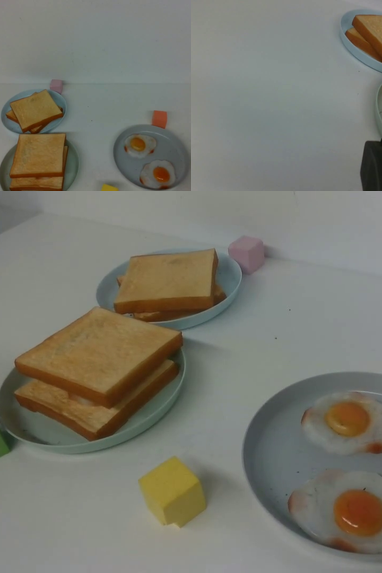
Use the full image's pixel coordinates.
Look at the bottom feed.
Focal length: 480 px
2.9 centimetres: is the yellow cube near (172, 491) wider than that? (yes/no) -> yes
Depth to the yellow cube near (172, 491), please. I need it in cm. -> 35.2
